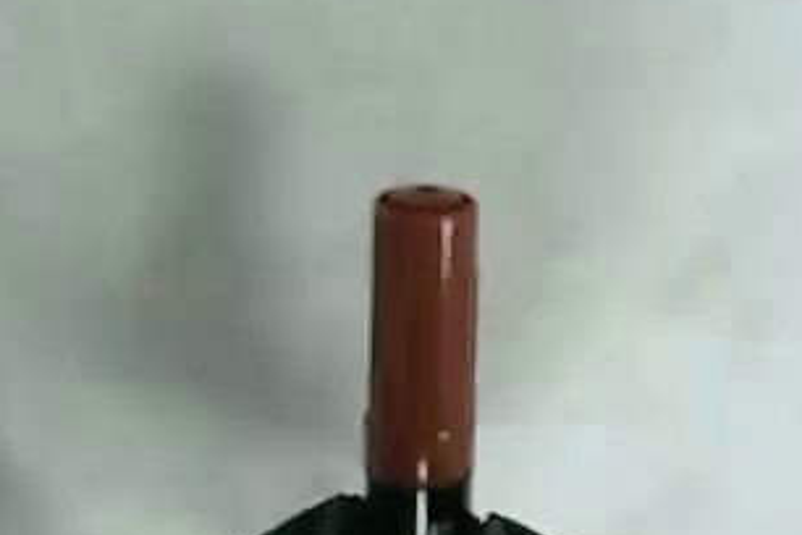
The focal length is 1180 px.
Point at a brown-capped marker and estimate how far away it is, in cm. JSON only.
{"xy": [420, 321], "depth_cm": 11.6}
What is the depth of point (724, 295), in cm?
15.3
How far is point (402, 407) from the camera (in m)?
0.12
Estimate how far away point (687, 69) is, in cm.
14.1
